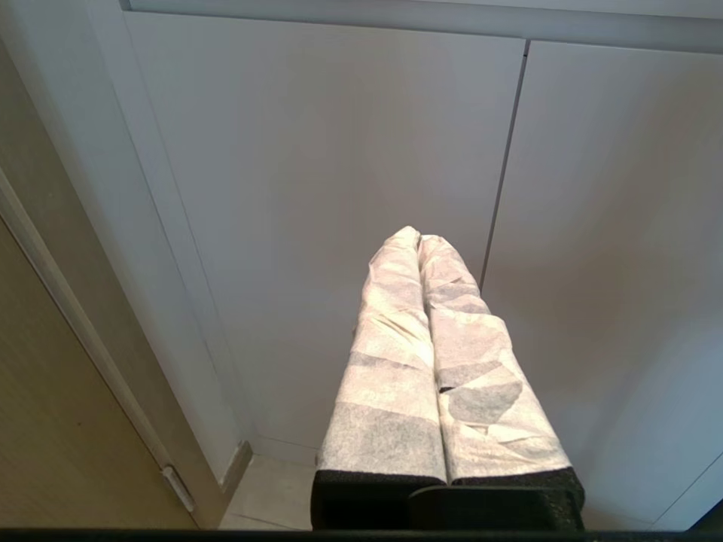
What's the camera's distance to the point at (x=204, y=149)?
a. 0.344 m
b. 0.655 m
b.
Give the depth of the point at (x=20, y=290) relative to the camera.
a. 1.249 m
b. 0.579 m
b.
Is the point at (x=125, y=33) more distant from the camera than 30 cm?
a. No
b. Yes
b.
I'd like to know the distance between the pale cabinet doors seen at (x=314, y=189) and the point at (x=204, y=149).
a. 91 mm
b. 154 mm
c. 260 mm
b.
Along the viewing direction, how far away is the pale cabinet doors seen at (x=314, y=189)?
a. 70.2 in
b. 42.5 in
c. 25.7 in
c.
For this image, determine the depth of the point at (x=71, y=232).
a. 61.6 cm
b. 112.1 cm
a.
